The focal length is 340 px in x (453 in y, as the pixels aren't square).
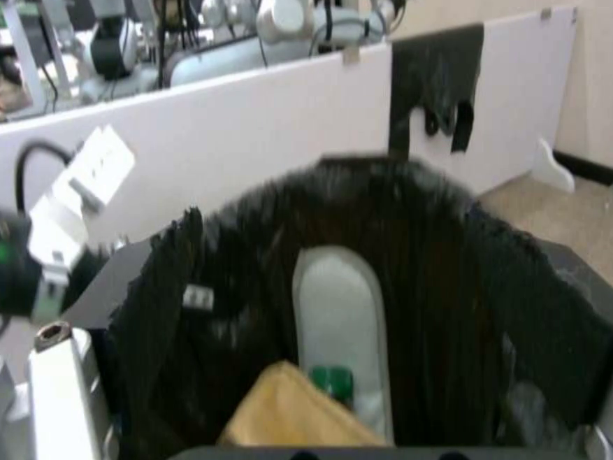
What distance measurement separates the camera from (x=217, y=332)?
293 mm

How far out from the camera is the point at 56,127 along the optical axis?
535mm

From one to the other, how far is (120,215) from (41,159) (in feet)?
0.446

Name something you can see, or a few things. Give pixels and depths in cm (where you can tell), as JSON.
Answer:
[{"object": "upright slipper", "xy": [336, 309], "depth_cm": 28.1}, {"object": "green cap", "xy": [332, 381], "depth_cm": 27.1}, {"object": "paper bag", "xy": [286, 414]}]

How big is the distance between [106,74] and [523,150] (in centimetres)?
215.8

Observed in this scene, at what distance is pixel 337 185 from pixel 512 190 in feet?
3.531

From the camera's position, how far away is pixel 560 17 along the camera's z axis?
3.236 ft

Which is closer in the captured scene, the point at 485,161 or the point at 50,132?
the point at 50,132

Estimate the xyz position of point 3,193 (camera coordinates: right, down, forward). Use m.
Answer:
(-0.481, -0.044, 0.536)

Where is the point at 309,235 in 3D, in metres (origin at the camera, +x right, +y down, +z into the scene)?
(0.002, 0.003, 0.276)

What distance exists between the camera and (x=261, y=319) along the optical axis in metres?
0.300

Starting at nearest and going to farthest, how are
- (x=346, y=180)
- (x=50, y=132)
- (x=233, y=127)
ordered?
(x=346, y=180) < (x=50, y=132) < (x=233, y=127)

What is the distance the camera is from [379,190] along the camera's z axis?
236 mm

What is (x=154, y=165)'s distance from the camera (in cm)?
62.6

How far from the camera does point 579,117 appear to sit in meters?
1.083

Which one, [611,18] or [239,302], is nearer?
[239,302]

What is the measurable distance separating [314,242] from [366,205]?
0.053 m

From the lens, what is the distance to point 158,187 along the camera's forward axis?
64.1 centimetres
